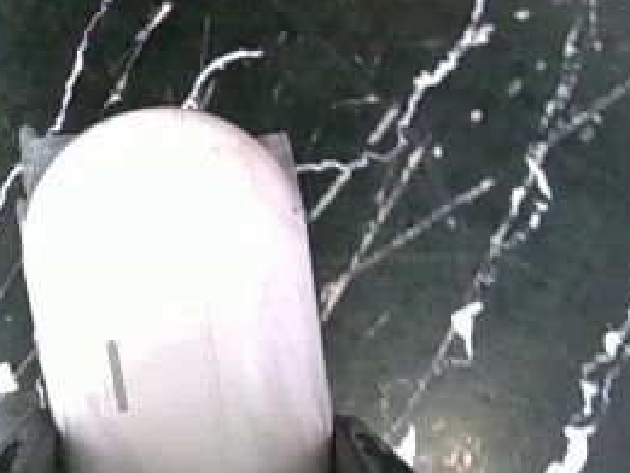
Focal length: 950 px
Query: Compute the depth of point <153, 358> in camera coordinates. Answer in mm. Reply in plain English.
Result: Approximately 122 mm.
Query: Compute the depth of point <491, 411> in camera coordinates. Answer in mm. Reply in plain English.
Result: Approximately 219 mm.
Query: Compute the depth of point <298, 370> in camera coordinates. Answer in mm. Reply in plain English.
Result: Approximately 127 mm.
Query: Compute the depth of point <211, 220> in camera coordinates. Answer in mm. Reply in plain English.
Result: Approximately 122 mm.
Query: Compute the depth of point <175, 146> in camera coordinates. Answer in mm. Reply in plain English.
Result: Approximately 124 mm.
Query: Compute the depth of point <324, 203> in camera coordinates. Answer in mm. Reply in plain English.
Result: Approximately 207 mm.
